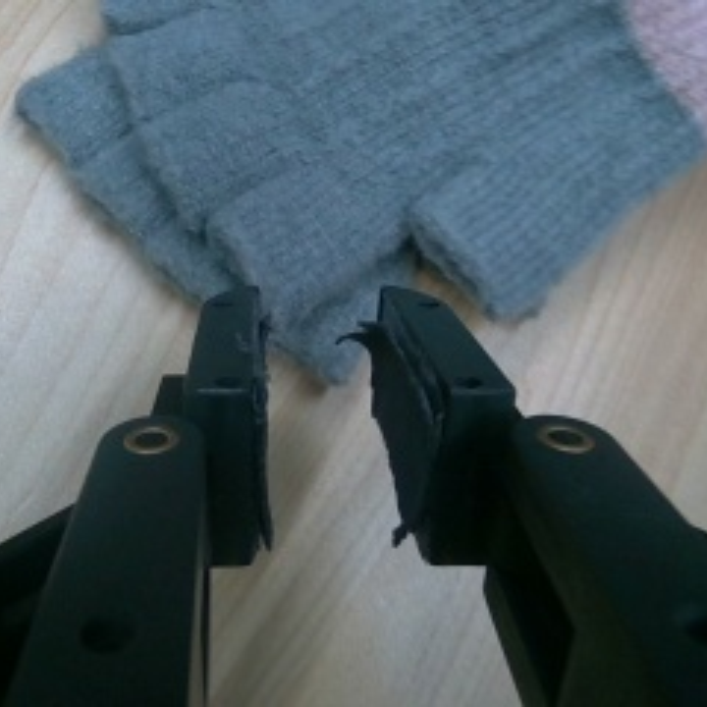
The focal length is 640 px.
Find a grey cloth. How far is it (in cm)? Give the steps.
Location: (293, 136)
Edge pixels: (86, 190), (652, 190)
Span in the image = 652 - 86 = 566 px
Physical span ≈ 11.6 cm
Distance = focal length * physical span / span in the image = 640 * 11.6 / 566 = 13.1 cm
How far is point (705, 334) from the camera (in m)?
0.15
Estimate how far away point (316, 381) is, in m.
0.13
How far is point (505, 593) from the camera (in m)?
0.08
